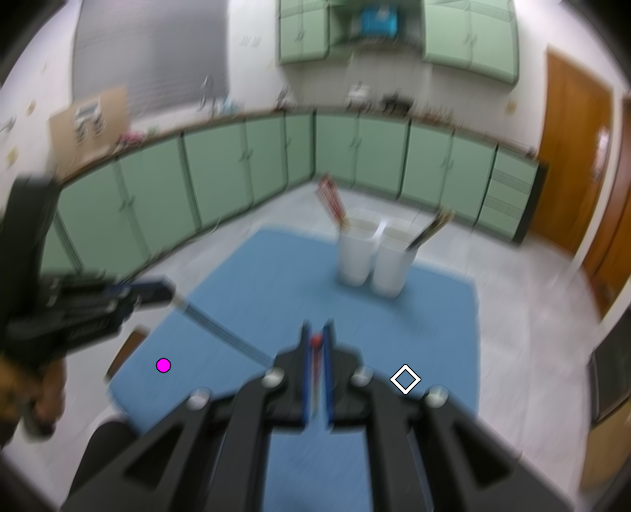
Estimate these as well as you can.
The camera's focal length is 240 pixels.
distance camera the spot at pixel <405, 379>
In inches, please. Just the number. 13.0
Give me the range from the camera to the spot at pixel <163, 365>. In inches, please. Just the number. 13.1
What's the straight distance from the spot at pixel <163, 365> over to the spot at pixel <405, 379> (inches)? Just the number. 15.8
